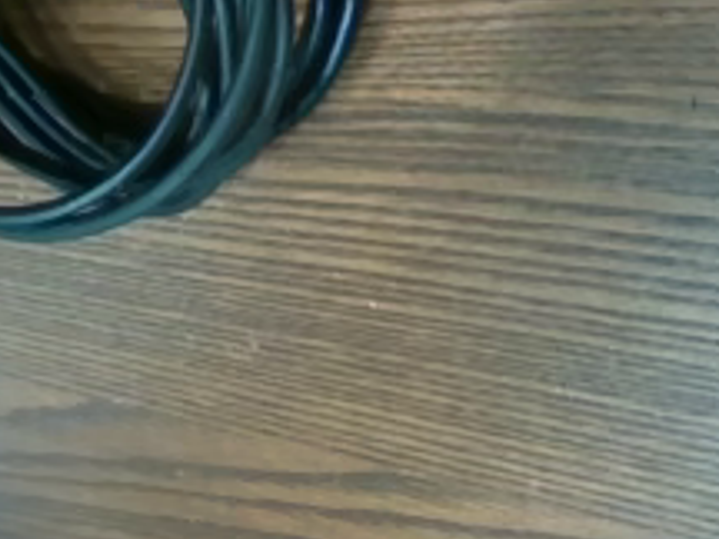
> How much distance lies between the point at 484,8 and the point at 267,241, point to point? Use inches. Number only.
3.3
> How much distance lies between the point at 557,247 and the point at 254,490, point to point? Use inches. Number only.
5.2
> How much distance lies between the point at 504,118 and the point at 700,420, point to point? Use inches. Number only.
2.6
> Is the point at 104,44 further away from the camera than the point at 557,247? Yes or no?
yes
